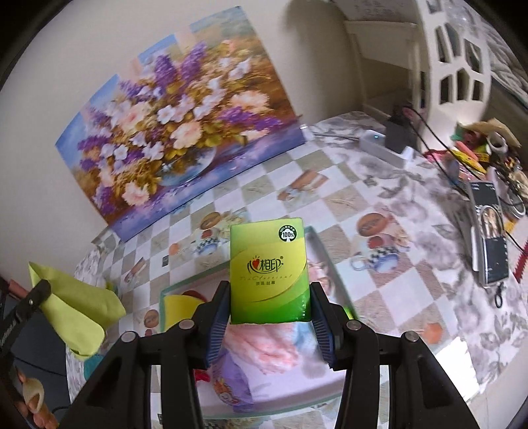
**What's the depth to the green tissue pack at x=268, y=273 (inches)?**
4.5 in.

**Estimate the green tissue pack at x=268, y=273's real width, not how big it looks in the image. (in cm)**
4.5 cm.

